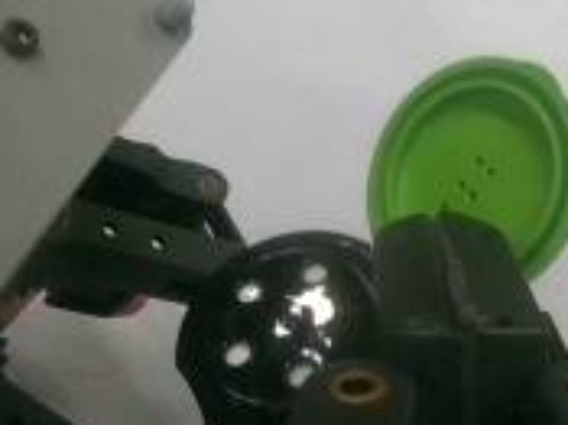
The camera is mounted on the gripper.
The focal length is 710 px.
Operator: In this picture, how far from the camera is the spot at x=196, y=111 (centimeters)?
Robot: about 31.2 cm
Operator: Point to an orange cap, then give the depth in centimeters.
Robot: no orange cap in this image
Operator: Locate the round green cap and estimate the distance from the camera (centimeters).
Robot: x=478, y=160, 11.5 cm
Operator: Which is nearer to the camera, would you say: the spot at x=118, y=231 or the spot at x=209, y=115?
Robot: the spot at x=118, y=231
